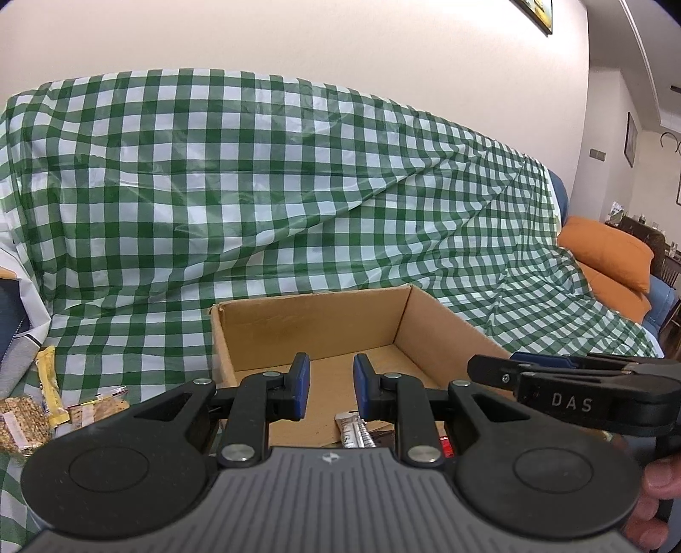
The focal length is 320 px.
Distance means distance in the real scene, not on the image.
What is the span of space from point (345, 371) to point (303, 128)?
46.0 centimetres

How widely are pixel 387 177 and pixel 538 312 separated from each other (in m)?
0.555

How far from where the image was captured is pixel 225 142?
0.514 m

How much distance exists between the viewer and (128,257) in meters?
0.461

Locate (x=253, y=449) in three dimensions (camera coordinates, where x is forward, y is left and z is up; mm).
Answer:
(60, 17, -36)

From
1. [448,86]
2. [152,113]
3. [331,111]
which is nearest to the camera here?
[152,113]

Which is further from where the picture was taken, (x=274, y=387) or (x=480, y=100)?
(x=480, y=100)

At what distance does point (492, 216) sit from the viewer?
886 mm

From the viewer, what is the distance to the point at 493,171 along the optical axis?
87.5 centimetres

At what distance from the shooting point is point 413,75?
2.553 ft

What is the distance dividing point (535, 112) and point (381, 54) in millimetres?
925

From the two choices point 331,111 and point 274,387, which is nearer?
point 274,387

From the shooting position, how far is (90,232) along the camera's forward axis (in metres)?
0.410

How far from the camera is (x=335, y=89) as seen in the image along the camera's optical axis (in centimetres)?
60.1

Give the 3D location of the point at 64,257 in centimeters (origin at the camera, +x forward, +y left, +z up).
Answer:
(39.4, 45.8, 4.7)

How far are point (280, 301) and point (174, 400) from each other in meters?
0.283

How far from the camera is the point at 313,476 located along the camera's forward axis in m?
0.054
